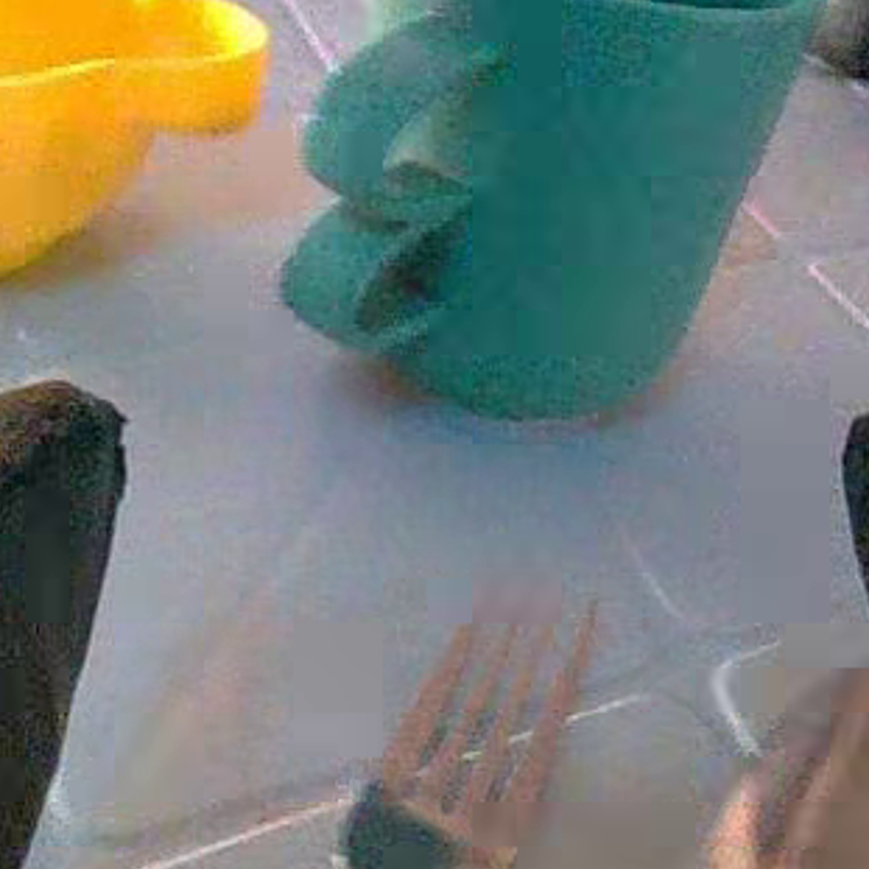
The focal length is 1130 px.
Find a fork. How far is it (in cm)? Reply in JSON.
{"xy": [434, 831], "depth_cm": 15.3}
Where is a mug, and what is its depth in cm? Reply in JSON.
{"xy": [540, 141], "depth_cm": 17.9}
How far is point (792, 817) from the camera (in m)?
0.145
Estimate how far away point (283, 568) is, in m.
0.188
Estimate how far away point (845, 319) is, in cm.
29.3
